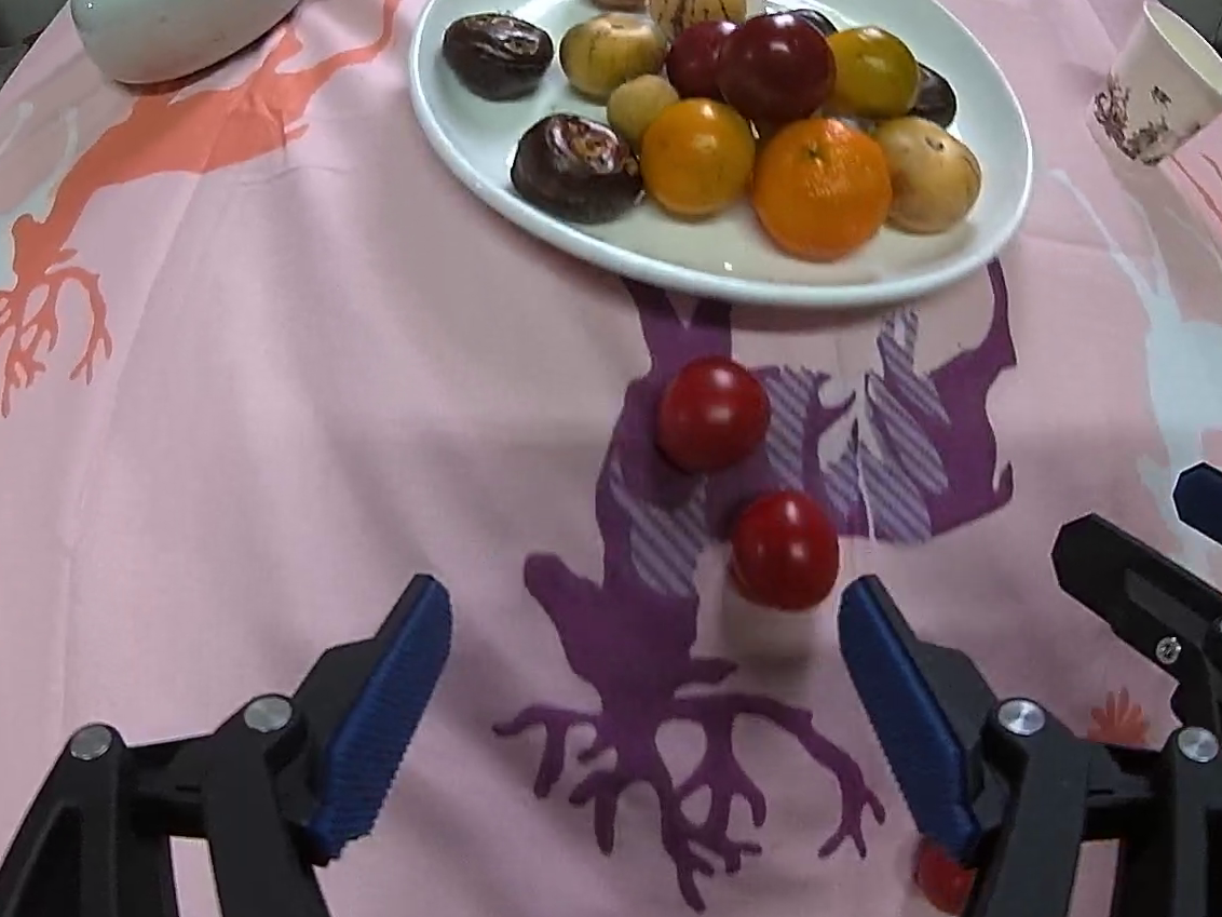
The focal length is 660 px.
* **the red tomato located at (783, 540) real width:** 2.8 cm
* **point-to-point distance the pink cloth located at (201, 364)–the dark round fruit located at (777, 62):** 21.1 cm
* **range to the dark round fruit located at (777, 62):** 18.6 cm
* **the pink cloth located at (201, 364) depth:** 18.5 cm
